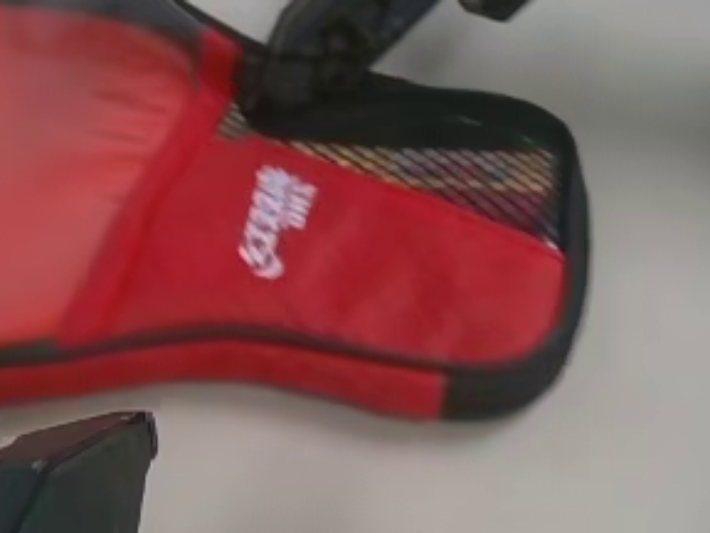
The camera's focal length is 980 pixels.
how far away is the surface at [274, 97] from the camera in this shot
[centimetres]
28.0 centimetres
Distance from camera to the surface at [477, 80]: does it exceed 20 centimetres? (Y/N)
Y
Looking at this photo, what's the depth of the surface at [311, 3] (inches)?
10.7 inches
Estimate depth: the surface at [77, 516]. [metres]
0.078 metres
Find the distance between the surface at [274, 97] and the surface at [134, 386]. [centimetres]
9.4 centimetres
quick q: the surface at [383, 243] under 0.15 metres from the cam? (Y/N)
N
